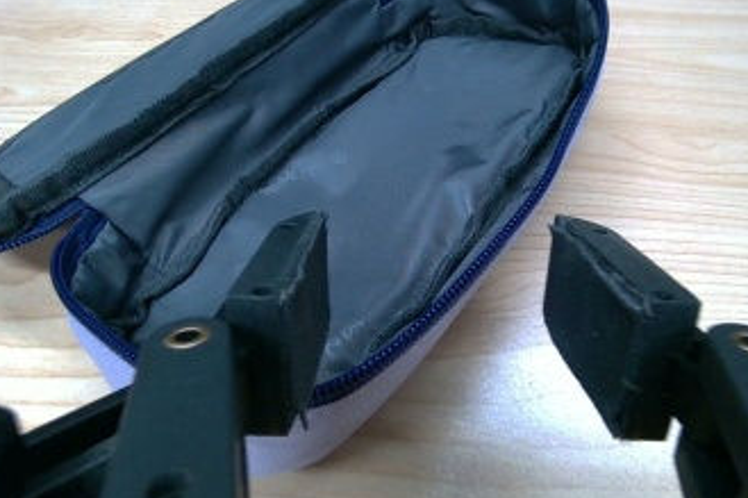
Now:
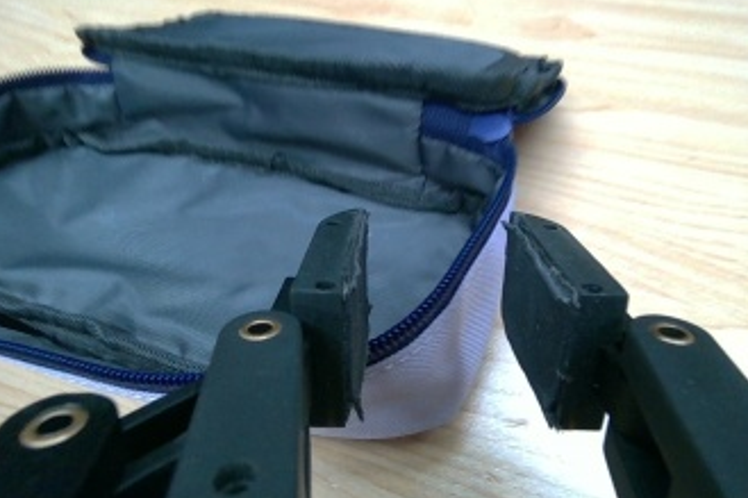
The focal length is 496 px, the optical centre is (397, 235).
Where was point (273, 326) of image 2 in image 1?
on the gripper
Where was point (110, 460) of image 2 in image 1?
on the gripper
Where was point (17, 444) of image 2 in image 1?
on the gripper
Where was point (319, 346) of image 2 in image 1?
on the gripper
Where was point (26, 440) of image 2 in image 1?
on the gripper
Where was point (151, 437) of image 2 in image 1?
on the gripper
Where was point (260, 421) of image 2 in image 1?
on the gripper
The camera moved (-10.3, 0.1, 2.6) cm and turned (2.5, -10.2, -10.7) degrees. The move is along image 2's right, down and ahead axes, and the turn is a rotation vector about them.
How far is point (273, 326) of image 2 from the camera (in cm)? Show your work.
In image 1: it moves with the camera, so can't triangulate
Depth ≈ 7.0 cm
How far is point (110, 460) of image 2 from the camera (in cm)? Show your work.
In image 1: it moves with the camera, so can't triangulate
Depth ≈ 5.4 cm
